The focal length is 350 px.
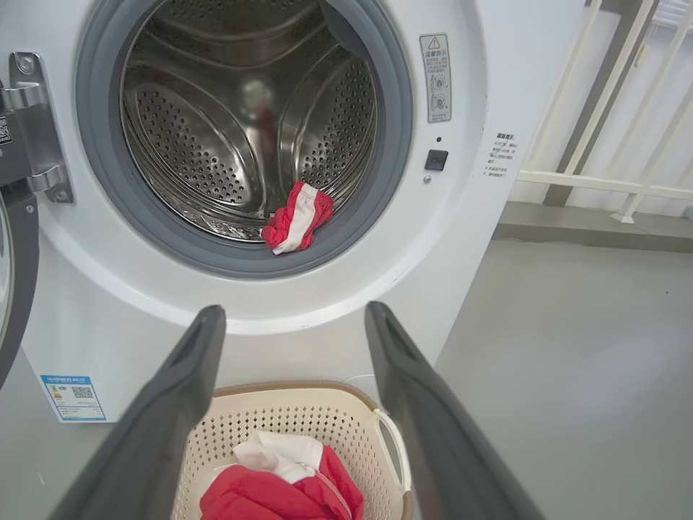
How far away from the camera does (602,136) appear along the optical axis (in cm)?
159.9

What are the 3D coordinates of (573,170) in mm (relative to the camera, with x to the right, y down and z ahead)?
(903, -357, 1509)

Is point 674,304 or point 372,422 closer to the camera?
point 372,422

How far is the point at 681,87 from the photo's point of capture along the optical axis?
146.4 cm

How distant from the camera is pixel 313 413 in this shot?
0.524m

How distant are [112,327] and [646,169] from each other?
202.8cm

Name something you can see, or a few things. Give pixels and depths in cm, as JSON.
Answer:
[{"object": "cream basket", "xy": [364, 422], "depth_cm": 49.8}, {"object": "white washing machine", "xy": [478, 238], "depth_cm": 45.2}]

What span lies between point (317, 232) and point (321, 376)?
8.72 inches

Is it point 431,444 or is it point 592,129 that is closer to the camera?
point 431,444

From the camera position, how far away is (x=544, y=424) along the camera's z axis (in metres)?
0.703

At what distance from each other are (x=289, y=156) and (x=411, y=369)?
689 millimetres

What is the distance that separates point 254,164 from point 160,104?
0.203m

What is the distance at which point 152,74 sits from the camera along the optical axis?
60.3 centimetres

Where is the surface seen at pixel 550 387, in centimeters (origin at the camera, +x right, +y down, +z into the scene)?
(44.2, 27.9, 79.4)

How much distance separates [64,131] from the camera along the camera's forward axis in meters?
0.311

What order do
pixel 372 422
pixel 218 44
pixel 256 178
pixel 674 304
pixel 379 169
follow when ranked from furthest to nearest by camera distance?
pixel 674 304 → pixel 256 178 → pixel 218 44 → pixel 372 422 → pixel 379 169

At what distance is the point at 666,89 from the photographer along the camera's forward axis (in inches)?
57.61

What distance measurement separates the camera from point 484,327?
0.943m
